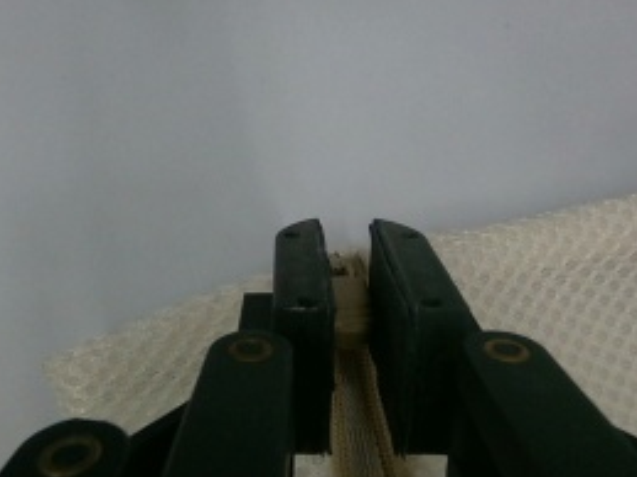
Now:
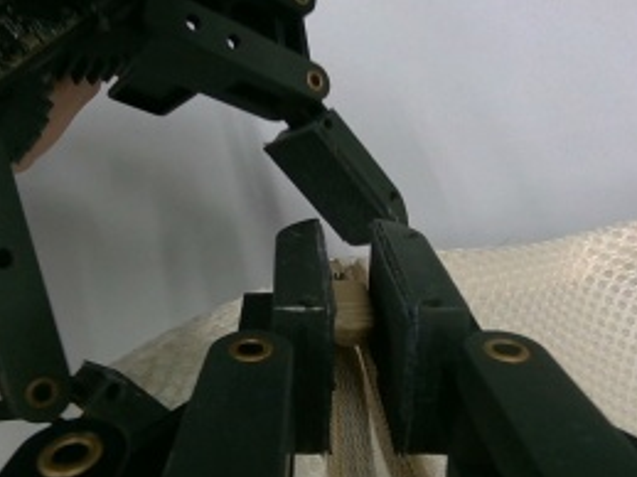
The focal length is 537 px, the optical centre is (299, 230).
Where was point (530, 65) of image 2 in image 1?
out of view
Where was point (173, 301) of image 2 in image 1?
[158, 222]
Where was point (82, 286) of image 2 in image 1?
[34, 196]
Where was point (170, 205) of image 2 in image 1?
[152, 84]
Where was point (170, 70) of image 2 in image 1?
moved
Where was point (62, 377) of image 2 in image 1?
moved
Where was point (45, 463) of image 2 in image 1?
on the gripper
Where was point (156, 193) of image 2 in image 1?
[131, 65]
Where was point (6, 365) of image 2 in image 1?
moved
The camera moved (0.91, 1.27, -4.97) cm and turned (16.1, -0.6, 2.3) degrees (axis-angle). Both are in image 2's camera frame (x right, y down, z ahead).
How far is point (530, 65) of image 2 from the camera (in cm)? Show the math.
Match in image 1: out of view, so can't triangulate
Estimated depth ≈ 21.6 cm
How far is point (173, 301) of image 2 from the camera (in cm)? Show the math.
Match in image 1: (158, 222)
Lens distortion: small
Corrected for the turn = (158, 222) rotated by (-16.1, 0.6, -2.3) degrees = (162, 382)
Disparity in y = 382 - 301 = 81 px
Pixels from centre = 382 - 230 = 152 px
Depth = (focal length × move down - pixels from centre × move ahead) / disparity = (537 × 1.27 - 152 × (-4.97)) / 81 = (681.99 - (-755.44)) / 81 = 1437.43 / 81 = 17.7 cm
